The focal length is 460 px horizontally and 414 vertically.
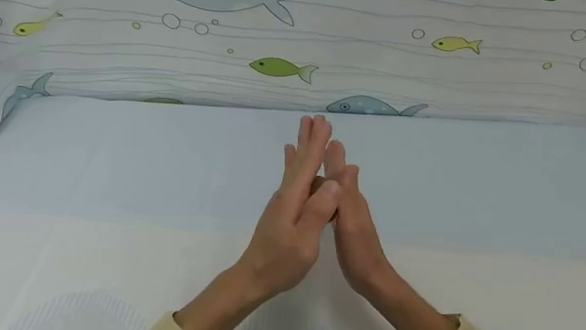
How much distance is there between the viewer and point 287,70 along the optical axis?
2.236 ft

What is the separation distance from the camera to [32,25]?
0.583m

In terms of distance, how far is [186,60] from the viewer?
0.676 m

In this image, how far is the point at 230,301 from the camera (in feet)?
1.211

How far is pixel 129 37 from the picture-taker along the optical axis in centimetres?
64.4

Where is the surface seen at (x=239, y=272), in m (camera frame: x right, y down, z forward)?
(-0.043, 0.093, 0.382)

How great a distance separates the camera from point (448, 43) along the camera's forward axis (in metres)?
0.625

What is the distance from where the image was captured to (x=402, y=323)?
402 mm

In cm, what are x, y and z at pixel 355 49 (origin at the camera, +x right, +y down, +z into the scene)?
(9.1, -18.6, 64.4)

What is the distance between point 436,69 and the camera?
66.3 cm

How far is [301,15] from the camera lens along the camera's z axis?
0.605 metres

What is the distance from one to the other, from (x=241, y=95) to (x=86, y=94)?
0.251 metres

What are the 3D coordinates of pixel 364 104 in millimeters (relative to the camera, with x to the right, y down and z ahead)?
(115, -108, 726)
